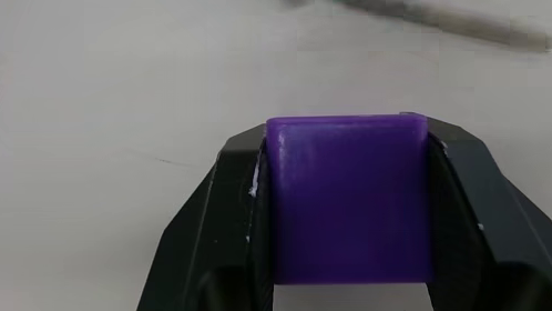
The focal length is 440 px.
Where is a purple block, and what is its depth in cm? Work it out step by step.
Position in the image: (349, 198)
Opposite edges: (346, 117), (351, 282)
Size in the image = √((351 − 346)² + (282 − 117)²) = 165 px
Actual size ≈ 2.9 cm
Depth = focal length × actual size / size in the image = 440 × 2.9 / 165 = 7.7 cm
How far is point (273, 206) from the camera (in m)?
0.08
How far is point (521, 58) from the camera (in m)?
0.11
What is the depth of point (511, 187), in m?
0.07
